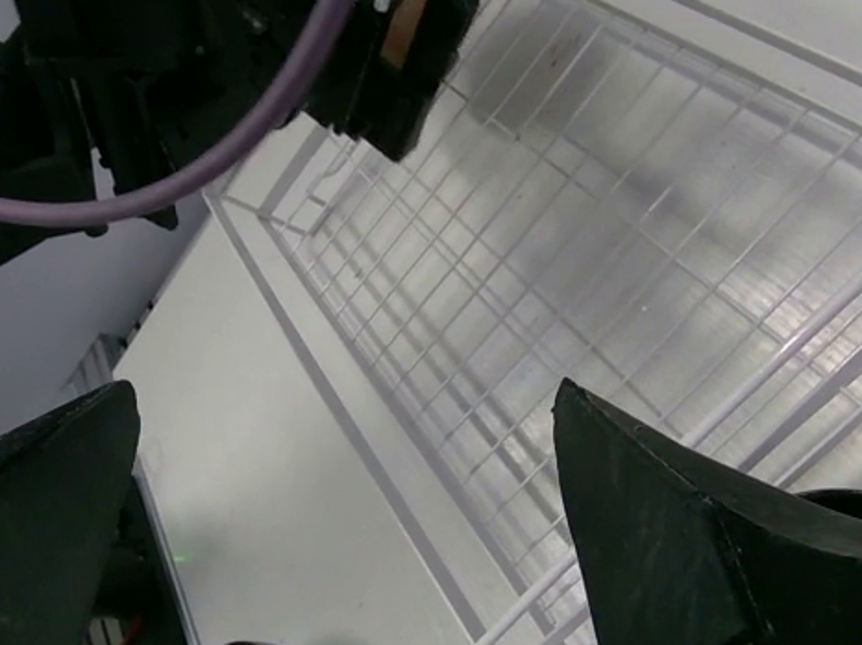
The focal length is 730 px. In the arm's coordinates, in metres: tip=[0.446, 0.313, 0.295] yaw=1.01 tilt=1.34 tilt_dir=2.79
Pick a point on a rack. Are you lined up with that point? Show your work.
Rack: at (626, 213)
Going straight down, the gripper lands at: (762, 515)
Error right in the image ~ -0.040 m
Error up in the image ~ 0.174 m
Image right, in the arm's axes = (cos(yaw), sin(yaw)) = (cos(1.01), sin(1.01)) = (0.532, 0.847)
Image up, in the arm's axes = (-sin(yaw), cos(yaw)) = (-0.847, 0.532)
Move = error right * image right + error up * image up = -0.040 * (0.532, 0.847) + 0.174 * (-0.847, 0.532) = (-0.169, 0.059) m
Target = tip + move = (0.446, 0.313) + (-0.169, 0.059) = (0.277, 0.372) m
Length of the move = sqrt((-0.169)**2 + 0.059**2) = 0.179 m
Lined up (within 0.02 m)? 0.179 >= 0.02, so no
